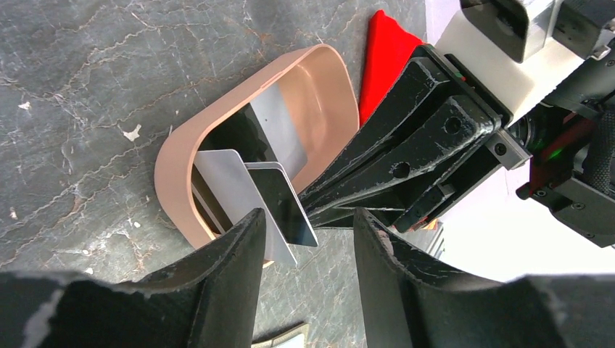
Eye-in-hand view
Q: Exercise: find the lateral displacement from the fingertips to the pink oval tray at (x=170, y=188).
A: Roughly 2.9 in to the left.
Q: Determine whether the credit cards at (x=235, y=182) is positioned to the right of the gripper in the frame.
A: No
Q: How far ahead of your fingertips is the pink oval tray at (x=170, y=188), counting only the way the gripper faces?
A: About 0.8 in, forward only.
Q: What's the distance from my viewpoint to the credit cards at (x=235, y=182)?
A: Roughly 6.9 in.
